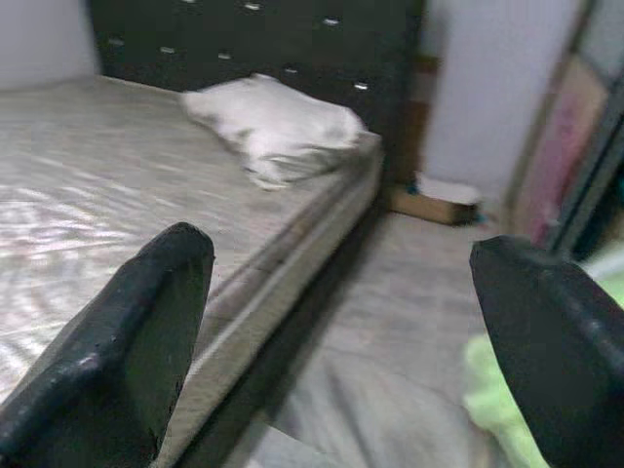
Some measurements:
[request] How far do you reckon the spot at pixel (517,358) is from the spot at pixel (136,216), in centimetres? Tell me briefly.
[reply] Around 86 centimetres, point to point.
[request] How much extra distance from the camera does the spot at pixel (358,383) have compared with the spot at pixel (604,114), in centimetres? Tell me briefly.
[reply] The spot at pixel (358,383) sits 21 centimetres further back.
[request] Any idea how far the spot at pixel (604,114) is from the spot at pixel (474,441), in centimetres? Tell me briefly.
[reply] It's about 75 centimetres.
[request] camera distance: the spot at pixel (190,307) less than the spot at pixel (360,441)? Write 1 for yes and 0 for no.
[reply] 1
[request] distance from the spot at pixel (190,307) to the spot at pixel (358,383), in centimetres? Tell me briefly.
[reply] Roughly 101 centimetres in a straight line.
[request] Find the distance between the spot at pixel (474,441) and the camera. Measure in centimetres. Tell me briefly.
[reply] It's roughly 90 centimetres from the lens.
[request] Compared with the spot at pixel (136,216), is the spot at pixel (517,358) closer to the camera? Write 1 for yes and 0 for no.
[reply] 1
